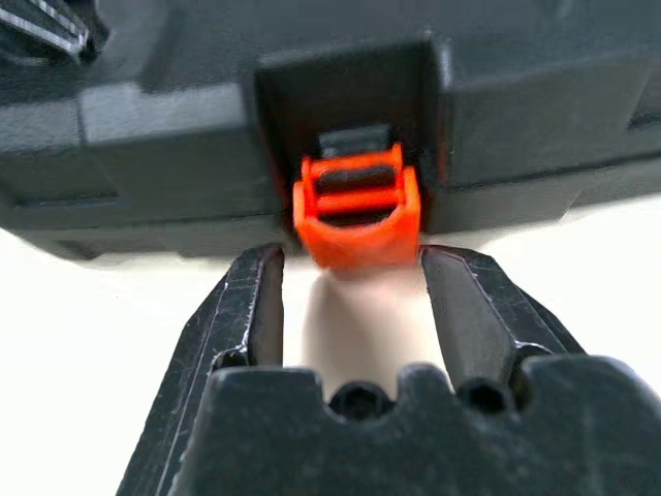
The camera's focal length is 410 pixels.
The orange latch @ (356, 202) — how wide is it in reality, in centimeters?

about 2.8 cm

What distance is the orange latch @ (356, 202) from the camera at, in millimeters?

about 94 mm

